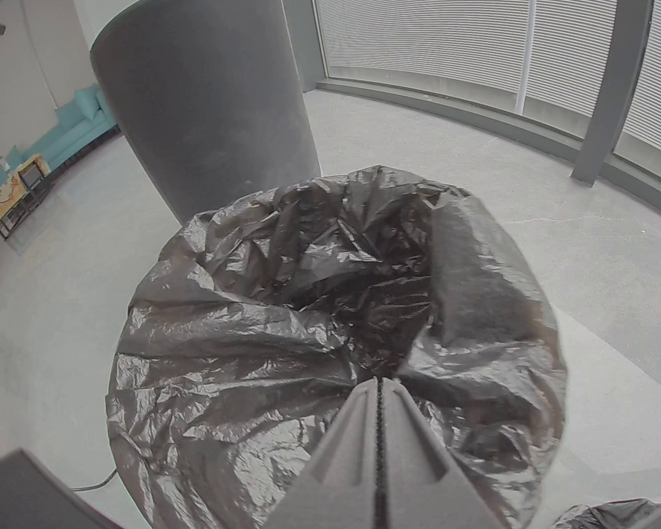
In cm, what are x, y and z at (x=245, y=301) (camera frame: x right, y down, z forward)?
(-5.0, 2.2, 15.3)

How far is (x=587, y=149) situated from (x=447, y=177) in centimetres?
35.6

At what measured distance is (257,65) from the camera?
29.0cm

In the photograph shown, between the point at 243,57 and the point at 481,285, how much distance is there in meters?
0.369

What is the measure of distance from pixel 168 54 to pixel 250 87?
0.115 meters

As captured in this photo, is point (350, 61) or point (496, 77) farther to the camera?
point (350, 61)

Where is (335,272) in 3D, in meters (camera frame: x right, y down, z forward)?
(0.003, 0.005, 0.169)

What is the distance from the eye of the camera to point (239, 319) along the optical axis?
141mm

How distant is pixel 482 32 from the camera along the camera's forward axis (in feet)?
1.677

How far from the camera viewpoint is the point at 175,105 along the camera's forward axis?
0.908ft

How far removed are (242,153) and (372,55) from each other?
1.026 metres

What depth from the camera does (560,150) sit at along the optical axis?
49.1 centimetres

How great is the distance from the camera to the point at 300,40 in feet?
3.682

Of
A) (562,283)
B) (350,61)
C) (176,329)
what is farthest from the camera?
(350,61)

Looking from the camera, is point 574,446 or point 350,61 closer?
point 574,446

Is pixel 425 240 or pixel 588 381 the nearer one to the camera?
pixel 425 240

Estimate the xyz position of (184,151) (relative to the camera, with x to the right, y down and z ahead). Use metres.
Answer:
(-0.210, -0.153, 0.326)

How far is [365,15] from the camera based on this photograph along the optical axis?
819 millimetres

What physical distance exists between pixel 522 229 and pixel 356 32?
1173mm

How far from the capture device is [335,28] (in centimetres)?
100.8

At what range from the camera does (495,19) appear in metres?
0.451

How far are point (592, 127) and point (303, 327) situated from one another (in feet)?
2.286

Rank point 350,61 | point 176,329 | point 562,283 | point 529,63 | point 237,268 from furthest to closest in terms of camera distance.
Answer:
point 350,61 > point 529,63 > point 562,283 > point 237,268 > point 176,329
